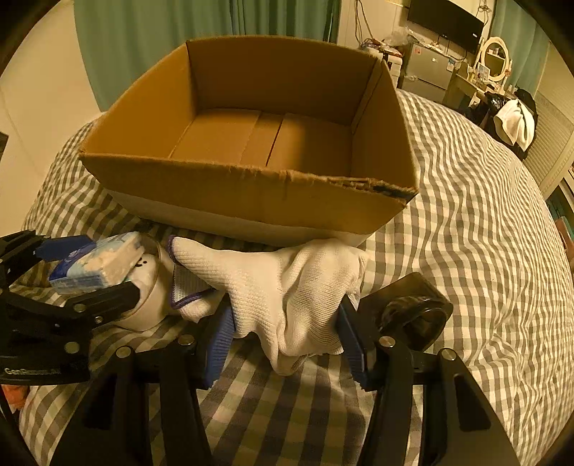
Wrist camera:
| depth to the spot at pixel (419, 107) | 28 centimetres |
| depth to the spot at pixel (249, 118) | 24 centimetres |
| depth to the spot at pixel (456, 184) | 21 centimetres |
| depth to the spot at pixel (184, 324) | 15 centimetres |
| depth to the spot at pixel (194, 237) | 19 centimetres |
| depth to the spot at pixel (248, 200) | 11 centimetres |
